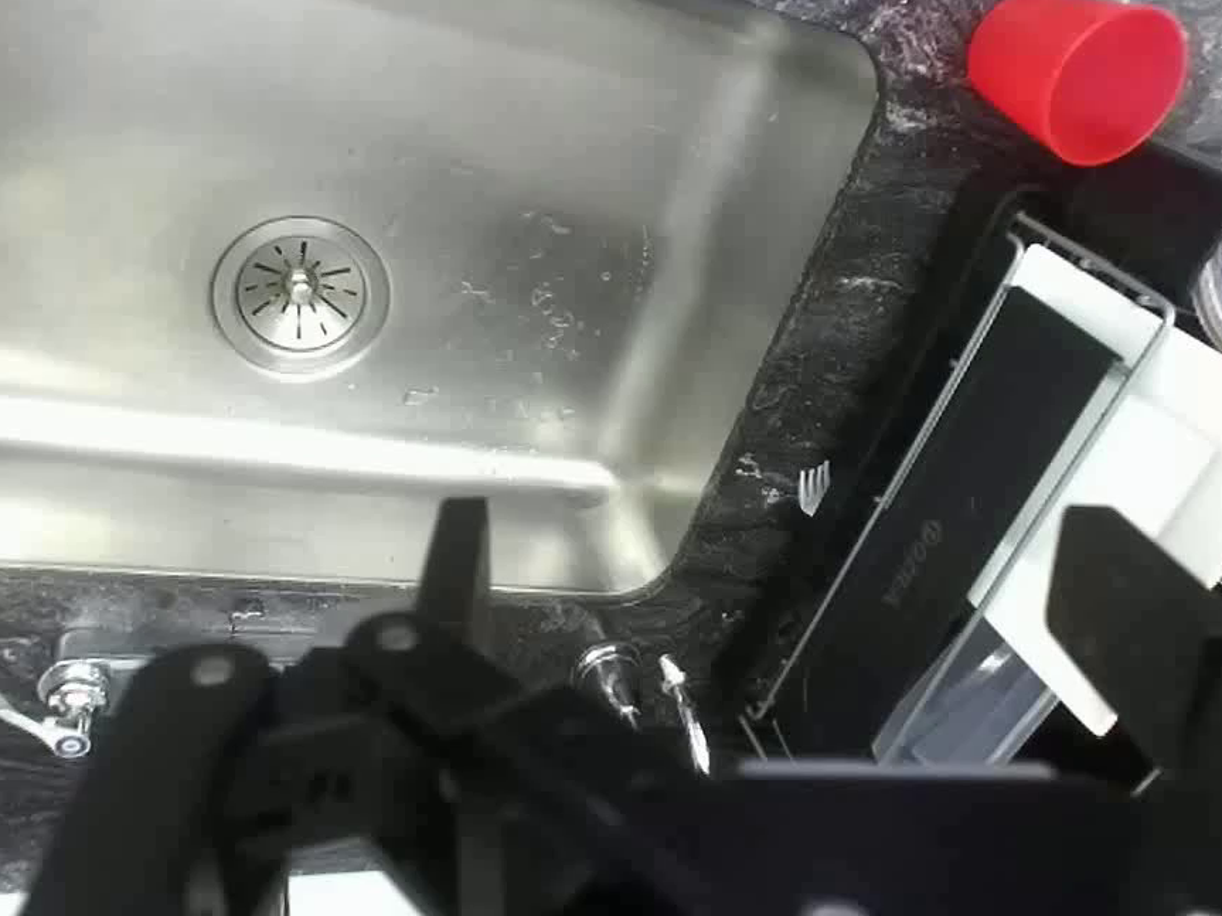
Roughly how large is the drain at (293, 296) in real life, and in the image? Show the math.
Real size ≈ 11.5 cm
Edges: (211, 296), (387, 296)
Size in the image = 387 - 211 = 176 px
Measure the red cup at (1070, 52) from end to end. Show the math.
Real size ≈ 10.5 cm
Edges: (1002, 0), (1161, 121)
Size in the image = sqrt((1161 - 1002)^2 + (121 - 0)^2) = 200 px
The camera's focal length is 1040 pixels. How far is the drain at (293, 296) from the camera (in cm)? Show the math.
Depth = focal length * real size / size in the image = 1040 * 11.5 / 176 = 68.0 cm
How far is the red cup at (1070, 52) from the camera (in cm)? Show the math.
Depth = focal length * real size / size in the image = 1040 * 10.5 / 200 = 54.6 cm
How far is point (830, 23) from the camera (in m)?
0.54
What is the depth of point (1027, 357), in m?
0.57
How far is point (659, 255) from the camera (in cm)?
75.9
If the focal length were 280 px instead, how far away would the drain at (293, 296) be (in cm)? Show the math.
Depth = focal length * real size / size in the image = 280 * 11.5 / 176 = 18.3 cm
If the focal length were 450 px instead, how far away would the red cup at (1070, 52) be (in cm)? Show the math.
Depth = focal length * real size / size in the image = 450 * 10.5 / 200 = 23.6 cm
